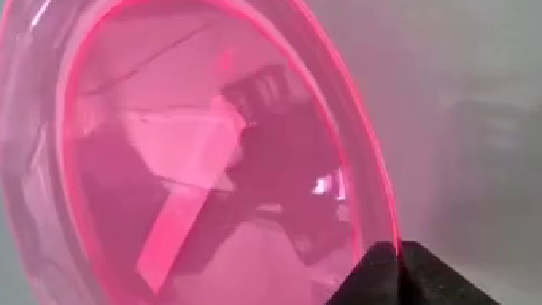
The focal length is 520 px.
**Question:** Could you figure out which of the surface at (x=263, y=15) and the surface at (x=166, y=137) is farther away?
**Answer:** The surface at (x=166, y=137)

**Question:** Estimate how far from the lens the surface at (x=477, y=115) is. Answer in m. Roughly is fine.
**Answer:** Roughly 0.10 meters

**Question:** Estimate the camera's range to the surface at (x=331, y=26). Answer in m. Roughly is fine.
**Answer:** Roughly 0.12 meters

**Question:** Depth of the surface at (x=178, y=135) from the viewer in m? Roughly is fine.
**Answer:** Roughly 0.16 meters

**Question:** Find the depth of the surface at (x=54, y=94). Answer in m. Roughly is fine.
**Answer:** Roughly 0.20 meters

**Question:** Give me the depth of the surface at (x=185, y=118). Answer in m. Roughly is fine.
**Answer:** Roughly 0.15 meters

